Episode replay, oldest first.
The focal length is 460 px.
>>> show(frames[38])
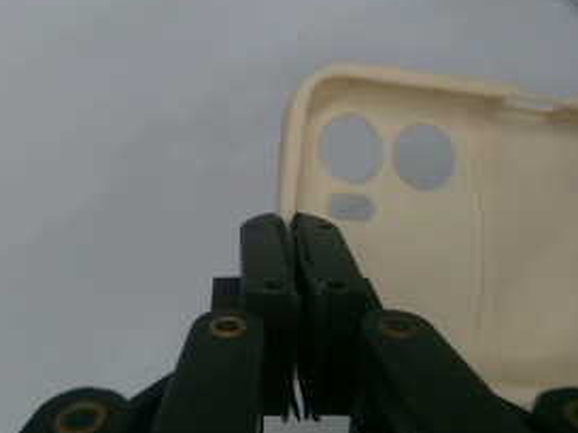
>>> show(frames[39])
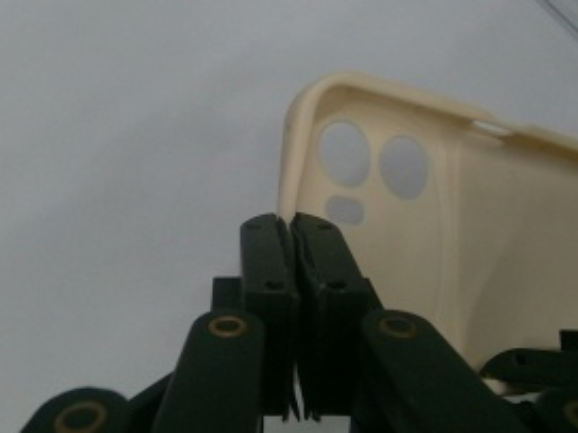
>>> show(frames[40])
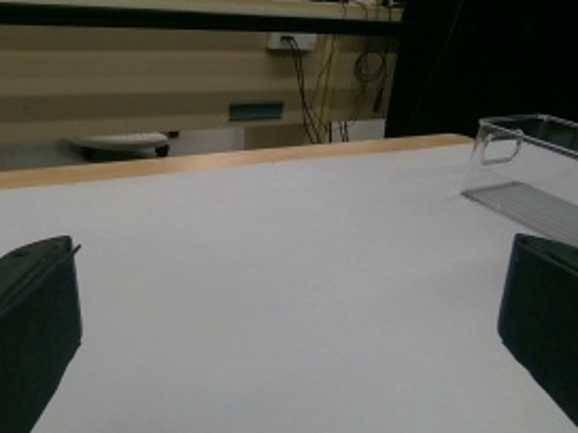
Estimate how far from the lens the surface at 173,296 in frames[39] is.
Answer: The surface at 173,296 in frames[39] sits 18.4 centimetres from the camera.
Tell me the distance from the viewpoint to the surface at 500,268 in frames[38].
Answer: Relative to the camera, the surface at 500,268 in frames[38] sits at a depth of 11.9 centimetres.
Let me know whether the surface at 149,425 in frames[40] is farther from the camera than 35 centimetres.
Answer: No.
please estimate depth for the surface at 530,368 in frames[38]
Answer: The surface at 530,368 in frames[38] has a depth from the camera of 11.6 centimetres.
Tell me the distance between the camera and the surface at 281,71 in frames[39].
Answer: In camera coordinates, the surface at 281,71 in frames[39] has a depth of 21.6 centimetres.
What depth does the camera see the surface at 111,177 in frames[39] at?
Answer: The distance from the camera to the surface at 111,177 in frames[39] comes out to 19.3 centimetres.
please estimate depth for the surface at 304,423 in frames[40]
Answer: Seen from the camera, the surface at 304,423 in frames[40] lies at a depth of 20.2 centimetres.
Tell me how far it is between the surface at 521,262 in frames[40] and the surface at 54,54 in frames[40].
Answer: The real-world distance between the surface at 521,262 in frames[40] and the surface at 54,54 in frames[40] is approximately 141.0 centimetres.
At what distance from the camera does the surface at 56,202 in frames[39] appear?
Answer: The range from the camera to the surface at 56,202 in frames[39] is 18.7 centimetres.
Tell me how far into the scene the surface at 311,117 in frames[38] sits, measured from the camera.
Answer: Relative to the camera, the surface at 311,117 in frames[38] sits at a depth of 10.3 centimetres.
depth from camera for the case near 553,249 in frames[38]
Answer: The camera is separated from the case near 553,249 in frames[38] by 12.6 centimetres.
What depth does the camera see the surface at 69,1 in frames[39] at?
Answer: The surface at 69,1 in frames[39] has a depth from the camera of 21.1 centimetres.
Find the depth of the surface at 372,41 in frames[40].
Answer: The distance from the camera to the surface at 372,41 in frames[40] is 169.1 centimetres.
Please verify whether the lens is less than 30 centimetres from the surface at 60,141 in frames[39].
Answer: Yes.
